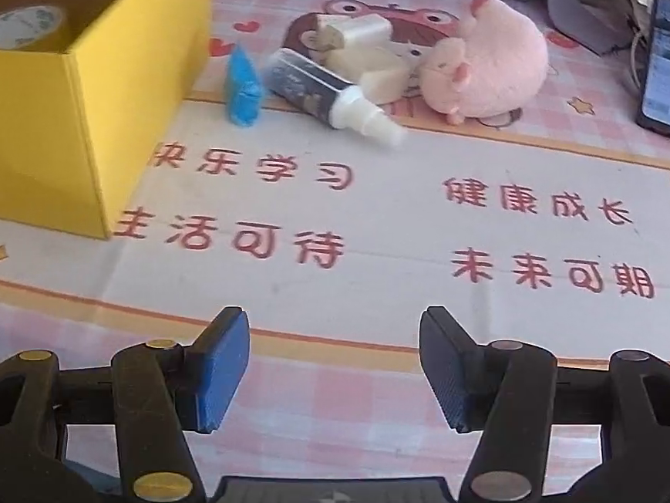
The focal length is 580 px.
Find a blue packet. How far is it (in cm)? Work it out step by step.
Location: (244, 84)
Opposite edges: (245, 52), (245, 126)
Apparent span = 126 - 52 = 74 px
Actual span ≈ 5.3 cm
Distance = focal length × actual span / apparent span = 580 × 5.3 / 74 = 41.5 cm
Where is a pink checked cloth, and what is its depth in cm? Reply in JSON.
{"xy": [580, 101], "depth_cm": 48.1}
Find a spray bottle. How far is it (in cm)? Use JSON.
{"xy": [327, 98], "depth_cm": 39.3}
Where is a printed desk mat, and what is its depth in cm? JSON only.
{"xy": [387, 225], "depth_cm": 34.2}
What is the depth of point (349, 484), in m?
0.057
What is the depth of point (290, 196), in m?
0.353
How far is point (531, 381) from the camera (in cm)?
8.1
